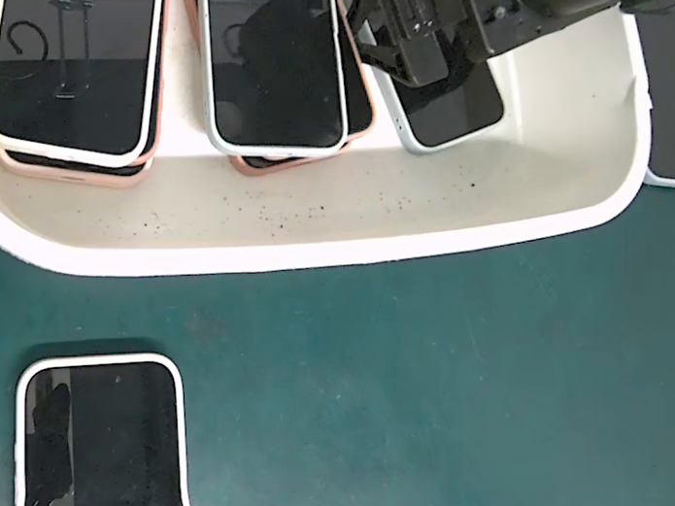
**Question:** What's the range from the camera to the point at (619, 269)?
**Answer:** That's 0.467 meters.

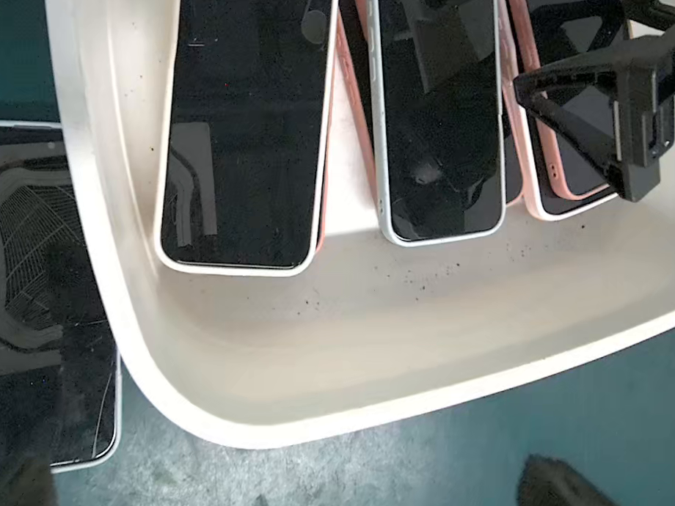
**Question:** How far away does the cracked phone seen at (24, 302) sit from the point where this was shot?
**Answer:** 0.212 meters or so.

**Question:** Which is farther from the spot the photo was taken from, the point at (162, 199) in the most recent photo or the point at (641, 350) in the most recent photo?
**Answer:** The point at (641, 350) in the most recent photo is farther.

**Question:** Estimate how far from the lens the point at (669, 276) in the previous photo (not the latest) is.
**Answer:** Estimated at 0.487 meters.

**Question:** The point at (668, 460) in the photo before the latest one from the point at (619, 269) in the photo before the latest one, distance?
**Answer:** My estimate is 0.105 meters.

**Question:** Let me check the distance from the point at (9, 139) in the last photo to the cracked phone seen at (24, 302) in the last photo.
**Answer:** Best guess: 0.069 meters.

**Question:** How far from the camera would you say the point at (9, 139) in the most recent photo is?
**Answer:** It's 0.202 meters away.

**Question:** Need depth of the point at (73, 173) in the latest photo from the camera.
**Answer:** I'd say 0.151 meters.

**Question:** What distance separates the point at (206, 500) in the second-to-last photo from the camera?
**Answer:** 0.313 meters, roughly.

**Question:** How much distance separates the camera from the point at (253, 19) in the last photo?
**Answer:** Looks like 0.208 meters.

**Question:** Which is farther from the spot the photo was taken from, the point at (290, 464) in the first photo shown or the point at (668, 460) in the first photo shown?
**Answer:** The point at (668, 460) in the first photo shown, I'd say.

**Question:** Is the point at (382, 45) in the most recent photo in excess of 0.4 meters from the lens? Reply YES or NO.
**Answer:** NO

